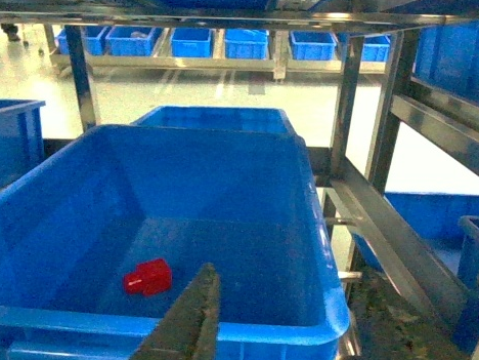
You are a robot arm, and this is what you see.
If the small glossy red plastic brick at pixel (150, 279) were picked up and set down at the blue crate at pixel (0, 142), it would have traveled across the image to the left.
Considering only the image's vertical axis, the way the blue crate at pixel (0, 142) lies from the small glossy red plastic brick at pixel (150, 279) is up.
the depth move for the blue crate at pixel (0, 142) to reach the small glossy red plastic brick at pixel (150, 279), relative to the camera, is closer
